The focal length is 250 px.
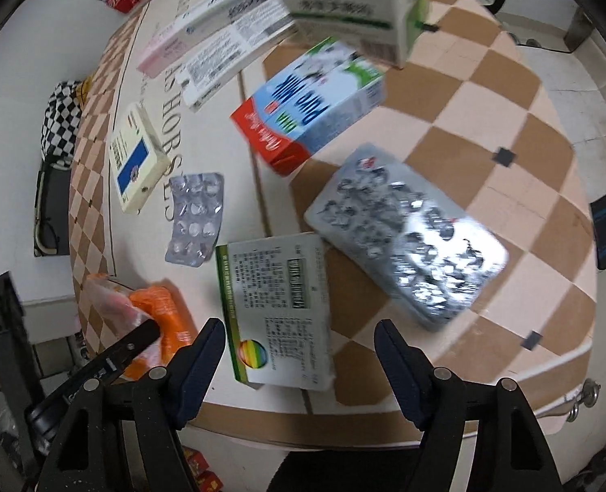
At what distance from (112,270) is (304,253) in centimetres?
27.2

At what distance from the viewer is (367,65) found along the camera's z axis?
0.12 metres

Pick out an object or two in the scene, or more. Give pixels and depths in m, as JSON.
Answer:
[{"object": "flat green-and-white carton", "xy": [277, 306], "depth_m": 0.145}]

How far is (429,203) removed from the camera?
0.435ft

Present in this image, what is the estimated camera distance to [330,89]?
123mm

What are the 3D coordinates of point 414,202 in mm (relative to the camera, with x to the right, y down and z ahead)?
(65, -26, 135)

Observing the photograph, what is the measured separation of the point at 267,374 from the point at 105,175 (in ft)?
1.12

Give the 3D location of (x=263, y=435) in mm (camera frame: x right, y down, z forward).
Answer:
(-35, 170, 176)

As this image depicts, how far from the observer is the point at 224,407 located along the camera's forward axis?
0.19 metres

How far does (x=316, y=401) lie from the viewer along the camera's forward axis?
160mm

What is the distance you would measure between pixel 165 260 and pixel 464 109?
0.27 m

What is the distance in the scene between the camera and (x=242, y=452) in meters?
1.05

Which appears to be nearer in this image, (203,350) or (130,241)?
(203,350)

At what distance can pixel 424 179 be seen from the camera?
0.13 metres

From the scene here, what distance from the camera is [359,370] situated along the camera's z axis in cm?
15.0

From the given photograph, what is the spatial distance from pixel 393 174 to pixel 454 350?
11.6 cm

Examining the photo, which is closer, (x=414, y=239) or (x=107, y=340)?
(x=414, y=239)
